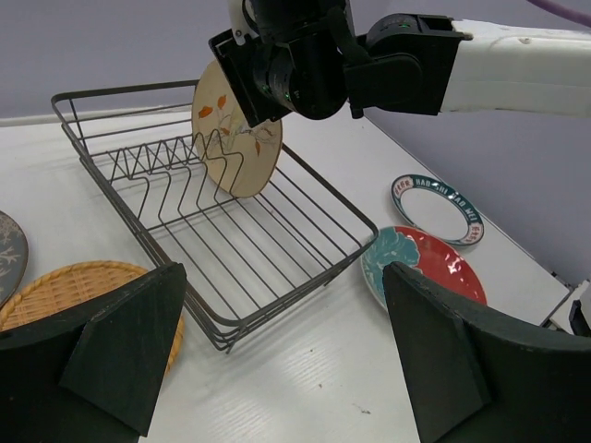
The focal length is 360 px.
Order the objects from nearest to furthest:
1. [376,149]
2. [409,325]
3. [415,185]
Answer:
[409,325] → [415,185] → [376,149]

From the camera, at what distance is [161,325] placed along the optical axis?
12.2cm

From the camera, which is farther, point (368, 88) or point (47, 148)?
point (47, 148)

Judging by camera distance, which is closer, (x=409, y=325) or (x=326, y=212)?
(x=409, y=325)

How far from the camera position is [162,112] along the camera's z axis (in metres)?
0.70

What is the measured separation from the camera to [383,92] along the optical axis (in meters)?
0.26

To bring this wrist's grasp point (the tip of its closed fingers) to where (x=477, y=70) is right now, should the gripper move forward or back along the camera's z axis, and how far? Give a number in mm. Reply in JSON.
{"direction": "forward", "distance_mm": 108}

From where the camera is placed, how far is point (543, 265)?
0.76 meters

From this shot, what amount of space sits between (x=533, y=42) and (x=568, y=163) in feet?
1.84

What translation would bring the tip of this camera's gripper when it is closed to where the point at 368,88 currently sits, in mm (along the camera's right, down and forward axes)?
(58, -118, 114)

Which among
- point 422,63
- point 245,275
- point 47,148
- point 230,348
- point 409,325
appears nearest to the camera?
point 409,325

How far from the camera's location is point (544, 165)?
0.71m

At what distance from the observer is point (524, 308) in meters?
0.61

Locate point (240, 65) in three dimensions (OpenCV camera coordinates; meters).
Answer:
(-0.056, -0.157, 0.350)

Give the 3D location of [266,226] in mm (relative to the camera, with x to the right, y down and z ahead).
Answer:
(-50, 0, 567)

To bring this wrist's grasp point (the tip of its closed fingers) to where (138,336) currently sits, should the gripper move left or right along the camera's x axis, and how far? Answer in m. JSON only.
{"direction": "left", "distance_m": 0.041}

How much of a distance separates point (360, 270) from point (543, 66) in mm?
365

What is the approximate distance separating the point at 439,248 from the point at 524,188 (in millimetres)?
295

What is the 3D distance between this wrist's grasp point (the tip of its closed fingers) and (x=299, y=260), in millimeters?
390

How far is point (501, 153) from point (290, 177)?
0.47m

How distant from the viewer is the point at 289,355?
43.2cm

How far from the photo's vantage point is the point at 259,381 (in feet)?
1.31

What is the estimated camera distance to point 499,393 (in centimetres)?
6.4

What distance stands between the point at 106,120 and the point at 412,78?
57.2 centimetres

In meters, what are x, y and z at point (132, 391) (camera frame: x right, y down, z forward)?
(-0.047, 0.047, 0.102)

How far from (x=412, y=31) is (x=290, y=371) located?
14.15 inches
